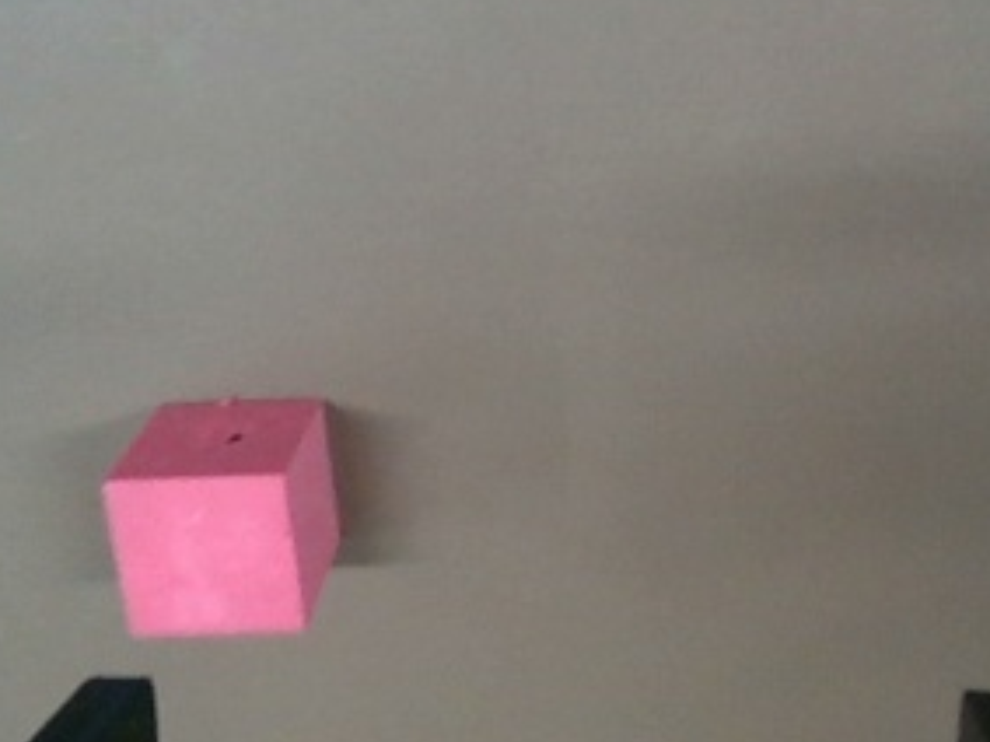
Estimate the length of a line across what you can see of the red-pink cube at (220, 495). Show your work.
Physical span: about 8.0 cm
Edges: (220, 404), (220, 635)
Span in the image = 635 - 404 = 231 px
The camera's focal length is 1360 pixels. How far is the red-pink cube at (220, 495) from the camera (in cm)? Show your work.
Depth = focal length * physical span / span in the image = 1360 * 8.0 / 231 = 47.1 cm
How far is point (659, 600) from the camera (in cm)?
52.1
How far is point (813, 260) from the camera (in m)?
0.480
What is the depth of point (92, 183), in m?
0.467
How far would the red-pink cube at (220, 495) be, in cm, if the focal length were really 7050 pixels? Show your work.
Depth = focal length * physical span / span in the image = 7050 * 8.0 / 231 = 244.2 cm
